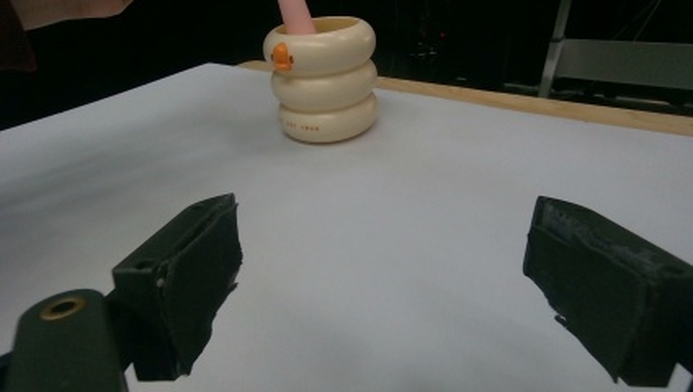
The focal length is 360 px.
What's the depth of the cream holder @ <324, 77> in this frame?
31 centimetres
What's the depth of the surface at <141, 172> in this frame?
33 centimetres
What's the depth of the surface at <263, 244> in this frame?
23 centimetres
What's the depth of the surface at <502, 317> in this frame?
18 centimetres
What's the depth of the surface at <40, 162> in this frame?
37 centimetres
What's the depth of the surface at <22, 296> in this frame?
22 centimetres
